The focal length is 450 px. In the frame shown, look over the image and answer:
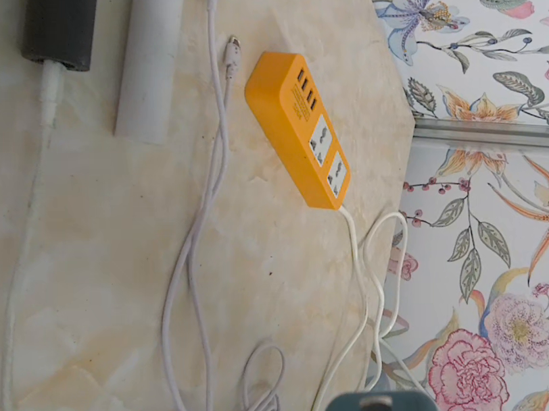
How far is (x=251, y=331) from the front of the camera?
406 mm

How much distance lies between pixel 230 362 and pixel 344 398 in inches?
12.76

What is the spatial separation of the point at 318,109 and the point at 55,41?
222mm

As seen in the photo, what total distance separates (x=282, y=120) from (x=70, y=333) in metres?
0.192

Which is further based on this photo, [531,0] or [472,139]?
[472,139]

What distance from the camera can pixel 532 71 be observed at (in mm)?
620

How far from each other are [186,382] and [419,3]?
506 millimetres

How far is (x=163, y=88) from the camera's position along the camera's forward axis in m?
0.266

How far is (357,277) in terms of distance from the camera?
607mm

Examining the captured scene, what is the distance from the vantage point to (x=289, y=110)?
36.0 cm

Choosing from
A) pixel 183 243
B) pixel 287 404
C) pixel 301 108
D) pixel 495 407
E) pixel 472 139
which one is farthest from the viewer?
pixel 472 139

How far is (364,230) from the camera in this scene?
0.623m

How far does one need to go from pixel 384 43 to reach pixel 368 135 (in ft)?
0.418

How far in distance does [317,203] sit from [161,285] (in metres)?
0.192

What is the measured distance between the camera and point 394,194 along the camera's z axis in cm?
73.7

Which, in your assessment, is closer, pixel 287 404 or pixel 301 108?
pixel 301 108

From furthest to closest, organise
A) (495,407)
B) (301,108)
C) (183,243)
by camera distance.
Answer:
1. (495,407)
2. (301,108)
3. (183,243)

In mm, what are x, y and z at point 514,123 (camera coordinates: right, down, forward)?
(441, -144, 761)

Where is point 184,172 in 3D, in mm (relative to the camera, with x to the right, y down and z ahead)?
(-54, -20, 318)

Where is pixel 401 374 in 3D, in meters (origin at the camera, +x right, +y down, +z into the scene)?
(0.220, 0.273, 0.754)

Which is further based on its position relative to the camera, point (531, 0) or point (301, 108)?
point (531, 0)

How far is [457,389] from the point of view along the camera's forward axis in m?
0.705

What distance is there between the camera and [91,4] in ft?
0.747
